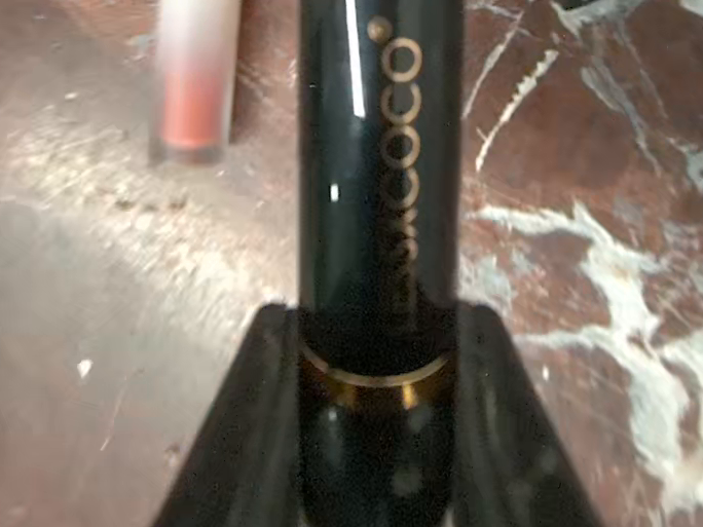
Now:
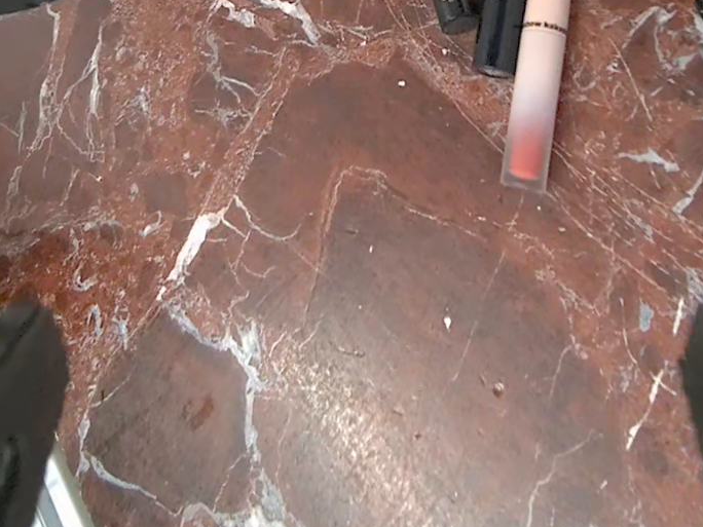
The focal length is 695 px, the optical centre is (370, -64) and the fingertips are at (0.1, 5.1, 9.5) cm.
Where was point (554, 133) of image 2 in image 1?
[238, 52]
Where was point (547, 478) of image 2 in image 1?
out of view
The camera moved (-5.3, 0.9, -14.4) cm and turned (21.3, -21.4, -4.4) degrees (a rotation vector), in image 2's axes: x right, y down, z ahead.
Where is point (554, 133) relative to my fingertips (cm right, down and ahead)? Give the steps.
Same point in image 1: (238, 52)
Lens distortion: small
Corrected for the turn = (238, 52) rotated by (-21.3, 21.4, 4.4) degrees = (483, 350)
Shift in y = 350 - 133 = 217 px
Pixels from centre = 350 - (-64) = 414 px
Depth = (focal length · move down - pixels from centre · move ahead) / shift = (695 · 0.9 - 414 · (-14.4)) / 217 = (625.5 - (-5961.6)) / 217 = 6587.1 / 217 = 30.4 cm
Right of the camera ≈ 8.1 cm
Down from the camera ≈ 8.0 cm
Offset = (right, down, depth) - fingertips = (8.1, 8.0, 30.4) - (0.1, 5.1, 9.5) = (8.0, 2.9, 20.9) cm
Between the fingers? no
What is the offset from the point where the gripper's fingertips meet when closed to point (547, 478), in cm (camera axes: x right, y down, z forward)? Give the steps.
Same point in image 1: out of view, so can't triangulate
Depth by eye ≈ 25.1 cm
Right of the camera ≈ 6.4 cm
Down from the camera ≈ 18.3 cm
Offset = (right, down, depth) - fingertips = (6.4, 18.3, 25.1) - (0.1, 5.1, 9.5) = (6.3, 13.2, 15.6) cm
Between the fingers? no
